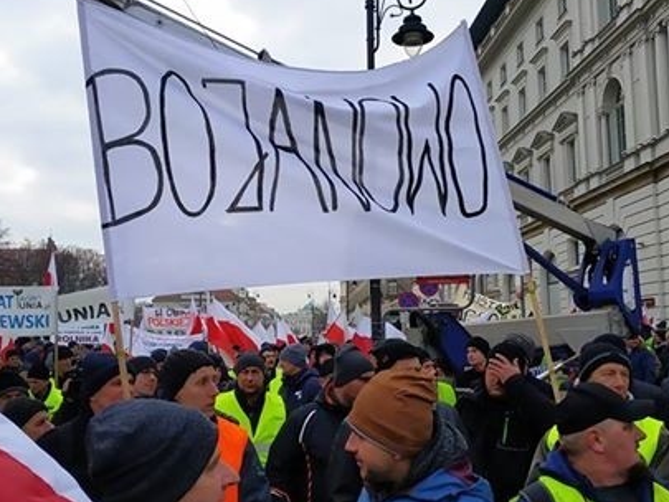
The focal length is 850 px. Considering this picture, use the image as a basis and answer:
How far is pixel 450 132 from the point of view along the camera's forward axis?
15.6ft

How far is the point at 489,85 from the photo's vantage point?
5030 centimetres

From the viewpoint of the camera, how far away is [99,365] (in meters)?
4.48

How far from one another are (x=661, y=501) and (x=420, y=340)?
32.6 feet

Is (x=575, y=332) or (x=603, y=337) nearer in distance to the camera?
(x=603, y=337)

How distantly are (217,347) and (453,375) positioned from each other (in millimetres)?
3854

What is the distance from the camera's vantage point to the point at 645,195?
28.1 metres

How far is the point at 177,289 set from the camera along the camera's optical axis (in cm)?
370

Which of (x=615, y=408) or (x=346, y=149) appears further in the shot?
(x=346, y=149)

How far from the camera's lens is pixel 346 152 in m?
4.49

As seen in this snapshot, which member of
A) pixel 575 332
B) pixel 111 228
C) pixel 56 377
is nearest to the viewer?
pixel 111 228

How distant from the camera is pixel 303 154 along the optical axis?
435cm

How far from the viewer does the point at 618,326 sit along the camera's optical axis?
12.2 metres

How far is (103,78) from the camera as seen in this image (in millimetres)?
3910

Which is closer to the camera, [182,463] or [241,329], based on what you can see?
[182,463]

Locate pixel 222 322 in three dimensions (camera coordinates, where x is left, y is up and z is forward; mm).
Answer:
(1695, -1082, 12728)

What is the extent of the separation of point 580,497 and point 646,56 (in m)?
27.7

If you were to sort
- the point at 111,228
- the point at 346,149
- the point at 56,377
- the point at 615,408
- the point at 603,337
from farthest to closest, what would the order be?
the point at 56,377 > the point at 603,337 > the point at 346,149 > the point at 111,228 > the point at 615,408

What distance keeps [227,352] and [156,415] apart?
35.3ft

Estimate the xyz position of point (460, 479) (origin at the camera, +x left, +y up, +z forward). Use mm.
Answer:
(-370, -676, 2529)

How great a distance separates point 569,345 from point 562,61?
26.4 meters

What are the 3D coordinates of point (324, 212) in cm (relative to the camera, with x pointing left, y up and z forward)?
(5, 20, 425)

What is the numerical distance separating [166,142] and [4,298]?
9173 mm
